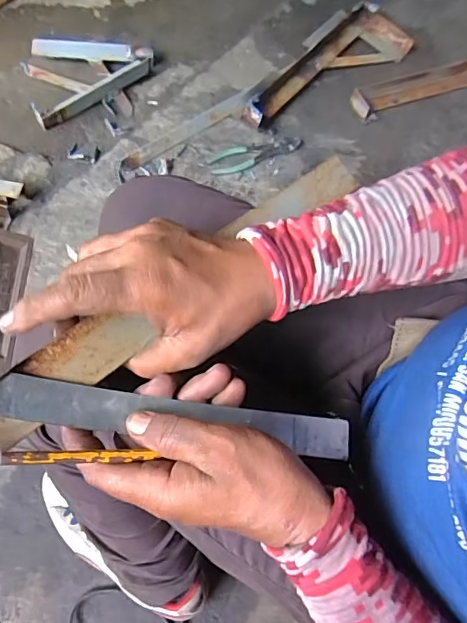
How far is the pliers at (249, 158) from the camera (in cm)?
98.9
